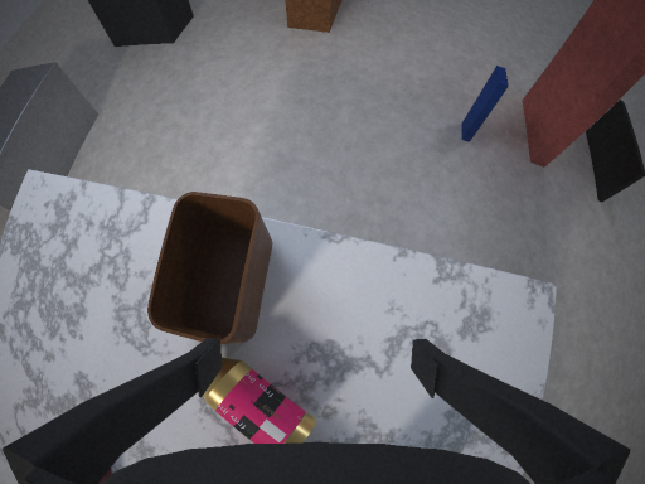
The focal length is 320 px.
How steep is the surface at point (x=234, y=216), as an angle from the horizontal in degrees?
90
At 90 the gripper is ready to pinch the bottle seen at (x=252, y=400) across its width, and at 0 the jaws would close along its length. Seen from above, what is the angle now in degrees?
38
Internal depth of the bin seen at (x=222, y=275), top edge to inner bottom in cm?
9.6
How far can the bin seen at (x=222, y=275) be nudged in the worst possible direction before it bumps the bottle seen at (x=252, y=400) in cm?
1.0
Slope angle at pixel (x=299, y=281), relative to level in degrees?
0
